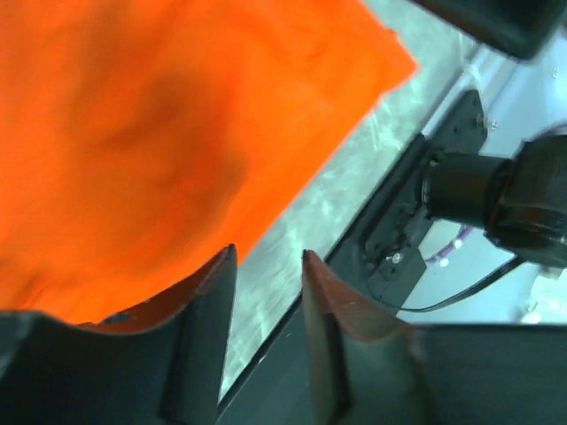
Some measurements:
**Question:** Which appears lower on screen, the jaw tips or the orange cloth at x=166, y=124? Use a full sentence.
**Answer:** In the 2D image, the jaw tips appear lower than the orange cloth at x=166, y=124.

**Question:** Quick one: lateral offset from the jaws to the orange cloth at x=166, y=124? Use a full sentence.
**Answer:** To be in line with the orange cloth at x=166, y=124, the fingertips should slide 5.1 cm to the left.

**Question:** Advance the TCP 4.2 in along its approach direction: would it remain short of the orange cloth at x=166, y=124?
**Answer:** no

